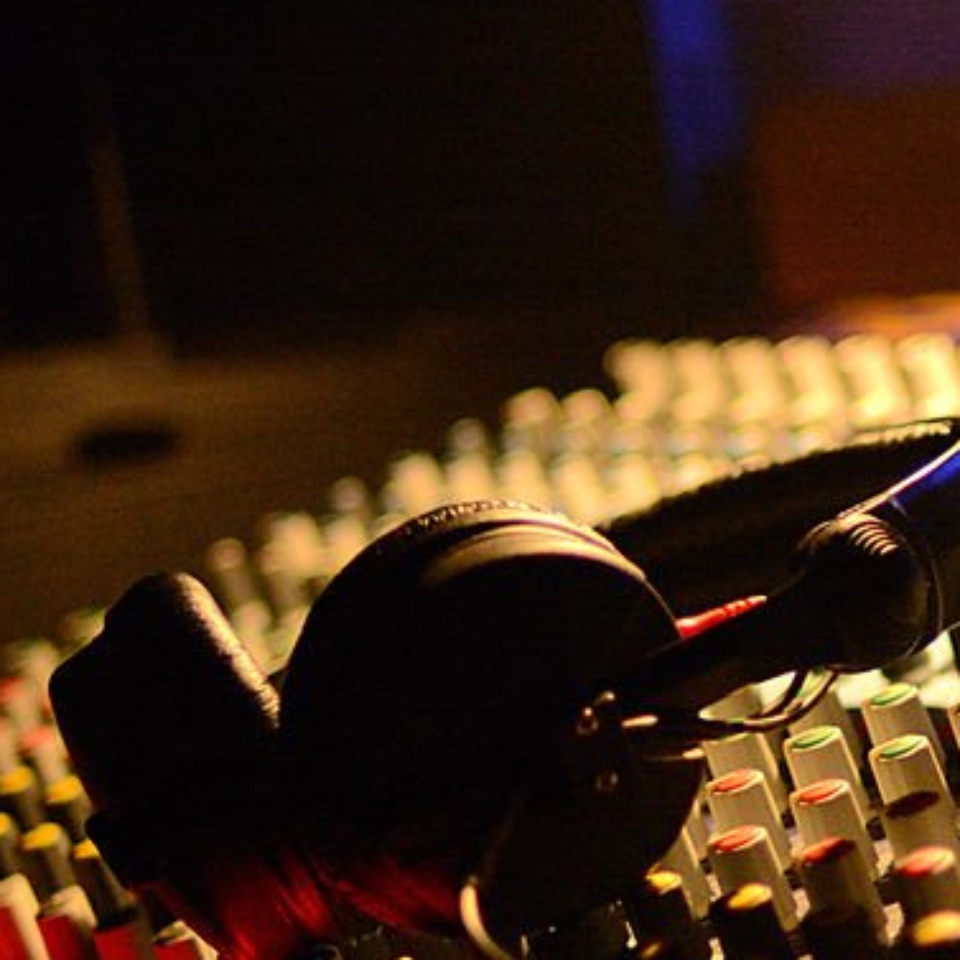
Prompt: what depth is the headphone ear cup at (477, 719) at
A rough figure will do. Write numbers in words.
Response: Fifty-two centimetres.

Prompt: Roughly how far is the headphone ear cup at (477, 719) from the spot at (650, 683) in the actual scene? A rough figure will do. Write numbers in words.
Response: Three centimetres.

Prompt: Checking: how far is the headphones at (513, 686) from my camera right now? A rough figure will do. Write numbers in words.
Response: Fifty-two centimetres.

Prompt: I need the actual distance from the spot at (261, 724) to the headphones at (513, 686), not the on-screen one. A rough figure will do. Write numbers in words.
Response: Five centimetres.

